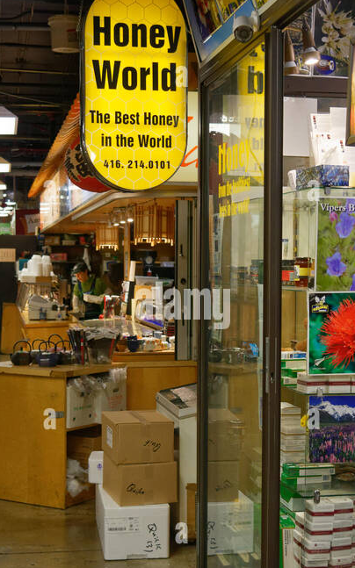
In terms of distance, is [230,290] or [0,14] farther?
[0,14]

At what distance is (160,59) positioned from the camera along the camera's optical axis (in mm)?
5020

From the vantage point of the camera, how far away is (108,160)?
193 inches

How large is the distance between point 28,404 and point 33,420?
0.13 meters

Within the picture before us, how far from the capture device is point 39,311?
419 inches

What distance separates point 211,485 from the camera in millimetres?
4695

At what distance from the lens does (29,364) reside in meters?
6.43

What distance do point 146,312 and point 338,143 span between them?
21.4 ft

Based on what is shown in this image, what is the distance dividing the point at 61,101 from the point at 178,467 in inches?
421

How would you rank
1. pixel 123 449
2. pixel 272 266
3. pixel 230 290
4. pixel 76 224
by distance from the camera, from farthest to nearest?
pixel 76 224 → pixel 123 449 → pixel 230 290 → pixel 272 266

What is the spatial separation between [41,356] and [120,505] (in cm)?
155

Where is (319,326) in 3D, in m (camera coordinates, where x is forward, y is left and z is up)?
(3.67, -0.59, -0.18)

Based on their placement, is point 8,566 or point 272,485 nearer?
point 272,485

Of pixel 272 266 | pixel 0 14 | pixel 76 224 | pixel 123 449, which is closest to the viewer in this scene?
pixel 272 266

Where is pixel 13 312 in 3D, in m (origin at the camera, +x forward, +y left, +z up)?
(15.42, 2.85, -0.51)

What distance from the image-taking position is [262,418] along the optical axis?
11.9 feet

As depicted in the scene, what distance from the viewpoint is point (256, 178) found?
3.87 meters

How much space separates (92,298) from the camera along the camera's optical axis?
1567 cm

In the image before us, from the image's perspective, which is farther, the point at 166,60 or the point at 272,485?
the point at 166,60

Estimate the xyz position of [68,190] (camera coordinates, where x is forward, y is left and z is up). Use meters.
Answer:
(12.84, 1.57, 1.33)

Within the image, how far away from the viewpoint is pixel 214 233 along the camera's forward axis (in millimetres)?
4666

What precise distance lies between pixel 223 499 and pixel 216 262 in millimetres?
1240

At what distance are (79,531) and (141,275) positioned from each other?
7313mm
